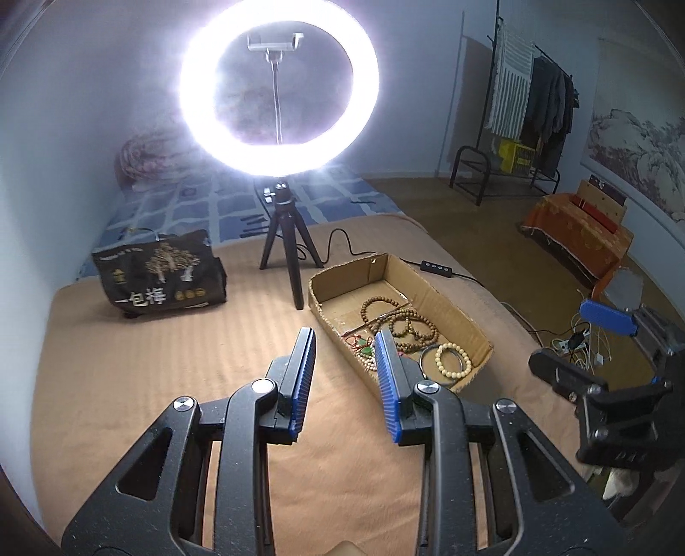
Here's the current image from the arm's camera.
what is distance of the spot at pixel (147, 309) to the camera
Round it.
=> The camera is 37 cm from the spot at pixel (147, 309).
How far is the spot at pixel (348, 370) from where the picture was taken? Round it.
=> Looks like 36 cm.
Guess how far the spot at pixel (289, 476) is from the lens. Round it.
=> The depth is 23 cm.
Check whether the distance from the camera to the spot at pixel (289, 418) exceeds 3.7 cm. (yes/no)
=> Yes
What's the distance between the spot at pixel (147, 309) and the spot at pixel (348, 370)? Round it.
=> Roughly 36 cm.
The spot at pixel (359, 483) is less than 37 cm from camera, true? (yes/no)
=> Yes
